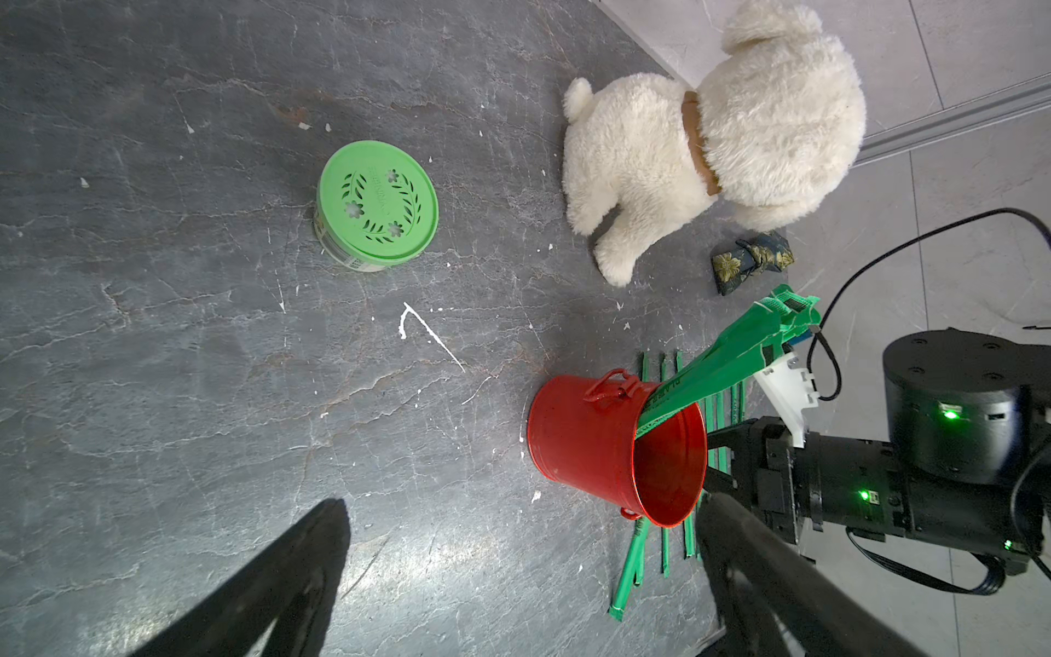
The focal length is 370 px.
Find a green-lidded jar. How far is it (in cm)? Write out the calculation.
Pixel: (379, 198)
Edge pixels: (316, 202), (438, 211)
Size in the image = √((438 − 316)² + (211 − 202)²) = 122 px
Physical size ≈ 6.8 cm
Depth = focal length × physical size ÷ size in the image = 370 × 6.8 ÷ 122 = 20.6 cm
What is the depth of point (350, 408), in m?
0.242
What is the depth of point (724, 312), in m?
0.558
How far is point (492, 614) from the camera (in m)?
0.291
